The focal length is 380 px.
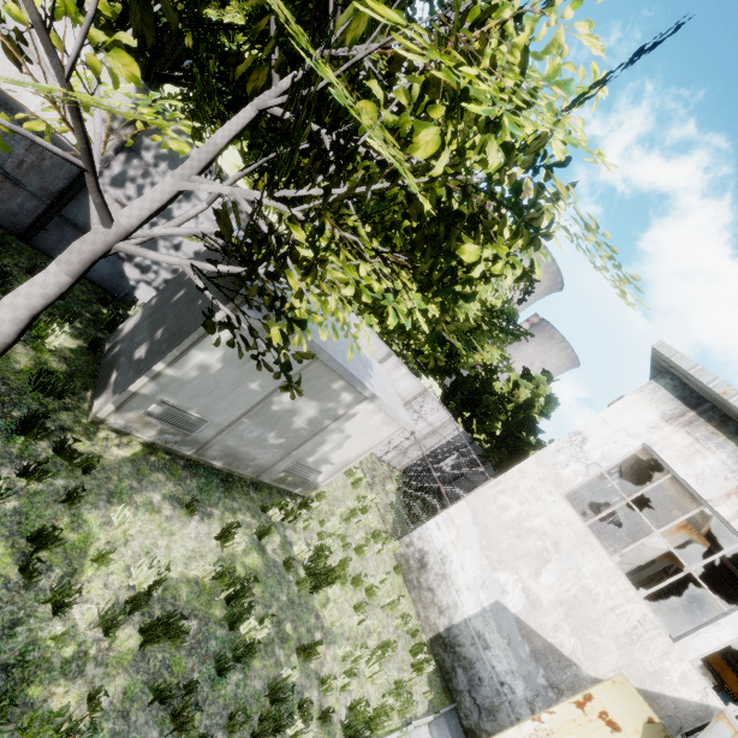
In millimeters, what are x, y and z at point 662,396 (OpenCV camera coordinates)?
(8202, 763, 10640)

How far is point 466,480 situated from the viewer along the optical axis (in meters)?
22.6

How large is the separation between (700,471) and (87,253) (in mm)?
12936

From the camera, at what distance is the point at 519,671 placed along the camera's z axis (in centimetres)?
943

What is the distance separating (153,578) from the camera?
16.7 feet

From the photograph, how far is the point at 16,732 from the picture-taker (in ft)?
11.5

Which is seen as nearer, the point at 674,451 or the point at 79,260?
the point at 79,260

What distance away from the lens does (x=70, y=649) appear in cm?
419

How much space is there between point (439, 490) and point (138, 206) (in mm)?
20633

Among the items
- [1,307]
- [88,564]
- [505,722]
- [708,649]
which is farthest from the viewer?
[505,722]

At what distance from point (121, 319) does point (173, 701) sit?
6656 mm

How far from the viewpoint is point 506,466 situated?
21930 mm

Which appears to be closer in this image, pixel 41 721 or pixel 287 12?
pixel 287 12

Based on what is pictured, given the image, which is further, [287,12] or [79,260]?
[79,260]

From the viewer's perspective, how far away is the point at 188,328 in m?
5.83

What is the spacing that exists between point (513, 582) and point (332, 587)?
16.8 ft

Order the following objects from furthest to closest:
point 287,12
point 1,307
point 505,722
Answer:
point 505,722 > point 1,307 > point 287,12

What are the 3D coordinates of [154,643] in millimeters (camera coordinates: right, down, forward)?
(-2677, 3435, 4807)

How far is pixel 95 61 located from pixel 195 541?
6.29 m

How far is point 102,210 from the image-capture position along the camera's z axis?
3.69 metres

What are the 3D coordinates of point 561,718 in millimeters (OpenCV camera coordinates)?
(3656, 6616, 7198)

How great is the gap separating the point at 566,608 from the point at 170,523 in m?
9.48

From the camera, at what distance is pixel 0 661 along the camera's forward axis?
12.1 feet
